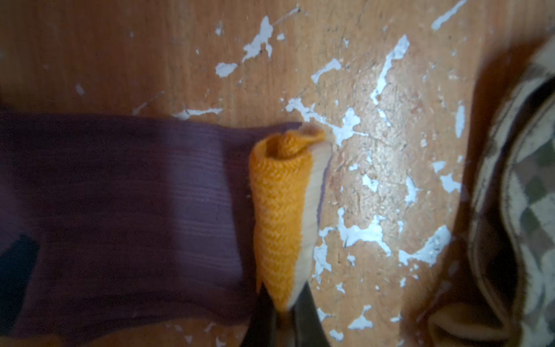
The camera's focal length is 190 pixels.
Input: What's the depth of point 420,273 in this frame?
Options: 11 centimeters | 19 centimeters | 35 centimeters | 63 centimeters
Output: 11 centimeters
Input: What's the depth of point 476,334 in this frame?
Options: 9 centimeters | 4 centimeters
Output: 9 centimeters
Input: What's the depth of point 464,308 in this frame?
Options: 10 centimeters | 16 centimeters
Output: 10 centimeters
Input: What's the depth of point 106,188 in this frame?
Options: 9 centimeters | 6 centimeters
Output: 9 centimeters
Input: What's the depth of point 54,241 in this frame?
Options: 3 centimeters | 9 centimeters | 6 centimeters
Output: 9 centimeters
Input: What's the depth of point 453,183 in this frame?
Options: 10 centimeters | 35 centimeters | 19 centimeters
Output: 10 centimeters
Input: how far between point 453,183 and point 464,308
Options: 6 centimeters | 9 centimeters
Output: 6 centimeters
